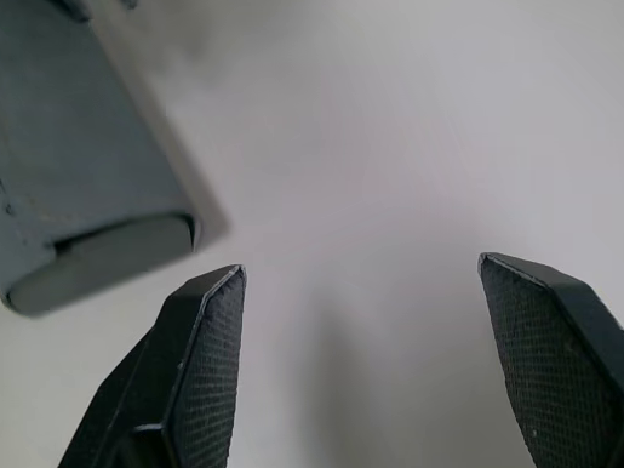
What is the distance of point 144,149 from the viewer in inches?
6.88

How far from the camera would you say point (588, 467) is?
0.061 m

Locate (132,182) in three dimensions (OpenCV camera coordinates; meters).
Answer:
(-0.061, -0.017, 0.162)

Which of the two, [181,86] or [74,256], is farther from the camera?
[181,86]

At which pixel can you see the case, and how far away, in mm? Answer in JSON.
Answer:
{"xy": [67, 181], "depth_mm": 153}

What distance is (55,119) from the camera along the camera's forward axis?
16.6 centimetres

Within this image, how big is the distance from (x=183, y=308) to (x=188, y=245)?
0.109 meters

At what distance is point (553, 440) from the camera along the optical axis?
0.069 meters

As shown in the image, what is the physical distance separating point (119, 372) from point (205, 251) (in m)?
0.121

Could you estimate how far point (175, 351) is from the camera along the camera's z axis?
6.5 centimetres

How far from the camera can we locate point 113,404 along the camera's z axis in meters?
0.060

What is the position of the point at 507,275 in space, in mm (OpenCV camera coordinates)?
(36, 8, 87)

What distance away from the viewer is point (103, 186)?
0.513 ft

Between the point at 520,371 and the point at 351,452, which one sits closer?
the point at 520,371

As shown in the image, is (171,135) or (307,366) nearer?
(307,366)

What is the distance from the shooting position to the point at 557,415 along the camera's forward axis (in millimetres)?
68

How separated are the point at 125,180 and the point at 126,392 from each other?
0.114 m

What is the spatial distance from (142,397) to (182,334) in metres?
0.011
